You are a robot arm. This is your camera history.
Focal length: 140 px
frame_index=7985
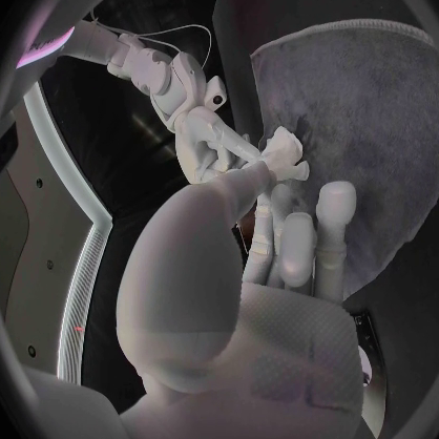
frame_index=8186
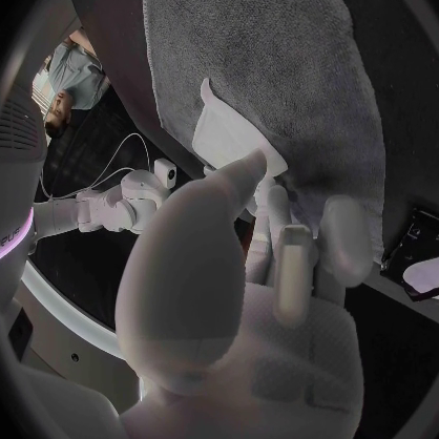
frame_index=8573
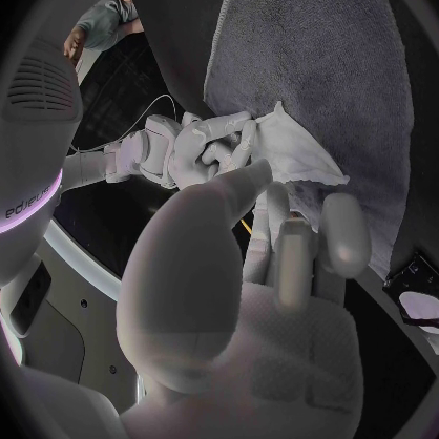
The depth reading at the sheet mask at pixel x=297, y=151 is fourteen centimetres.
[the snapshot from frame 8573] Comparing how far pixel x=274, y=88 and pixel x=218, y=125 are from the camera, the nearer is pixel x=274, y=88.
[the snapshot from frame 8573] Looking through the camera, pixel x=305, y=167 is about fifteen centimetres away.
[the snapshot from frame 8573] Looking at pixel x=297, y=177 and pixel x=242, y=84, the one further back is pixel x=297, y=177.
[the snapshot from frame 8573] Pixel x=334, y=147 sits nine centimetres from the camera.
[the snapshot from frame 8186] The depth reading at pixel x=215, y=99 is eleven centimetres.
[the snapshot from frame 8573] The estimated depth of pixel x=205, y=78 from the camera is twenty centimetres.
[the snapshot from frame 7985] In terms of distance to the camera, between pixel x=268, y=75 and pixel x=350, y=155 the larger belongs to pixel x=268, y=75.
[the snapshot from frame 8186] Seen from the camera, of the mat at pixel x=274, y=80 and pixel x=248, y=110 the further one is pixel x=248, y=110.
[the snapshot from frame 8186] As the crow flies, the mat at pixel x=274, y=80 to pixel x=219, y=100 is six centimetres.
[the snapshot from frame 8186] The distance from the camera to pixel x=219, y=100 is eleven centimetres.
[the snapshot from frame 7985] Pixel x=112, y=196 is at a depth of one hundred thirty-two centimetres.
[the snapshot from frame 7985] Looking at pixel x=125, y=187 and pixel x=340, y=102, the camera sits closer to pixel x=340, y=102.
